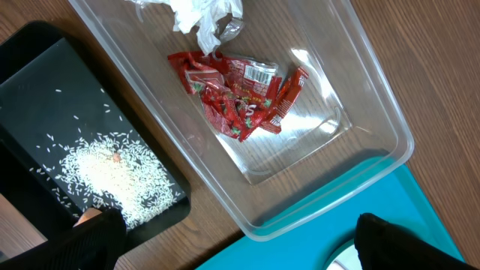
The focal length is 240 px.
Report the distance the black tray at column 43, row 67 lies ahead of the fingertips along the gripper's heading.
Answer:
About 22.6cm.
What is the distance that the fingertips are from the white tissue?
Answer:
About 21.3cm.
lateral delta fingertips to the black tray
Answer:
Left 23.8cm.
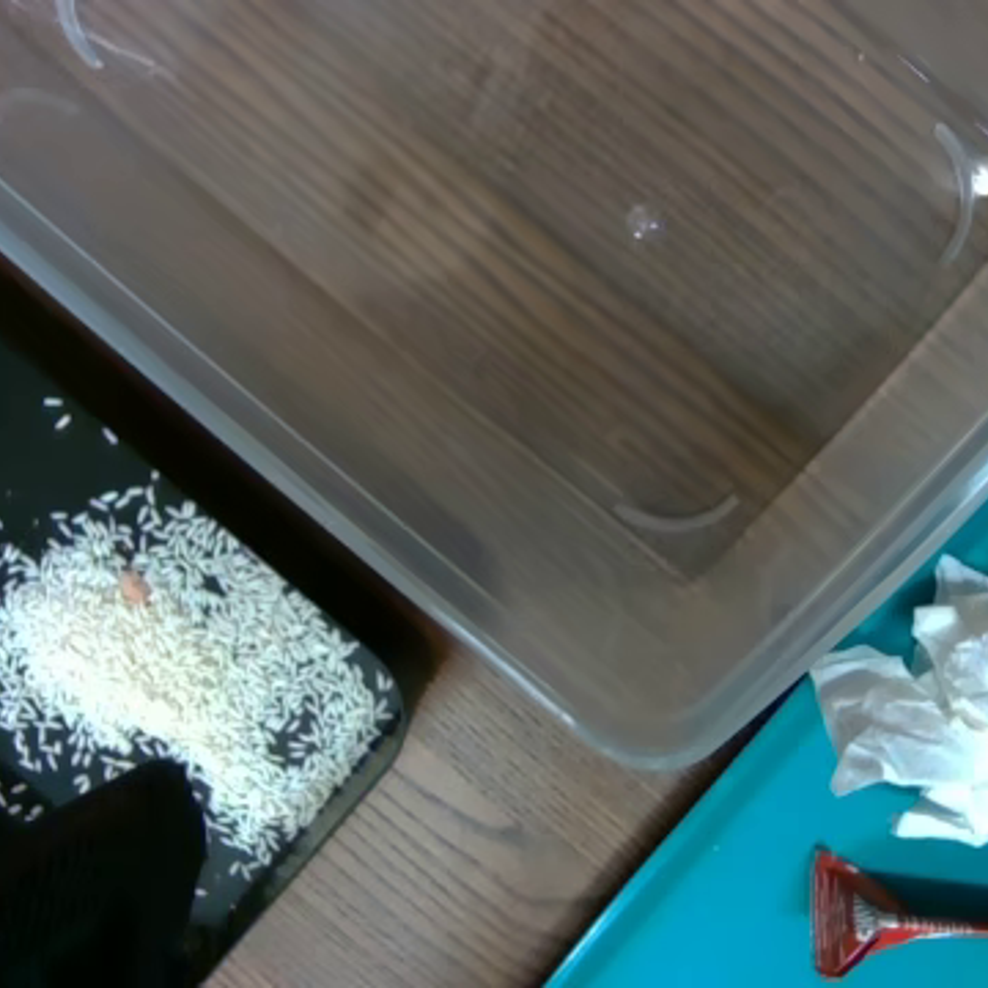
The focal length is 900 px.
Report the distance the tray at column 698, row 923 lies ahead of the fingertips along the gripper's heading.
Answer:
About 13.4cm.
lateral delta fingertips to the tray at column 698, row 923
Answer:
Right 2.5cm.
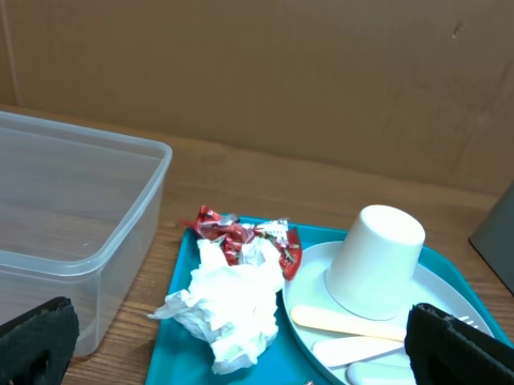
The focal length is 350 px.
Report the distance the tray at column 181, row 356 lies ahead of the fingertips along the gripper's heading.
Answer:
About 10.6cm.
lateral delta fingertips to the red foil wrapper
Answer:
Left 2.3cm.
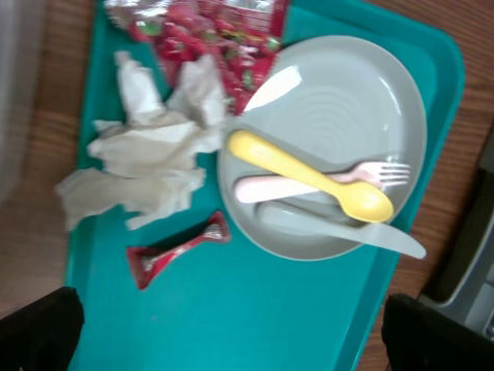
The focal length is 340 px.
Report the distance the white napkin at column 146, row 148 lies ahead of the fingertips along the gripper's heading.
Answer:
About 13.0cm.
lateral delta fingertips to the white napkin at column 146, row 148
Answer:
Left 5.4cm.
